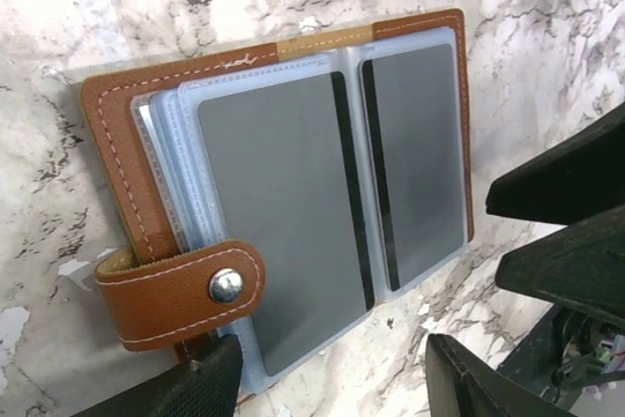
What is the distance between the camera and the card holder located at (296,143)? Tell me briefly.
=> Depth: 15.0 cm.
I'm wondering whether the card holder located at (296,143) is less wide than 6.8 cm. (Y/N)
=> N
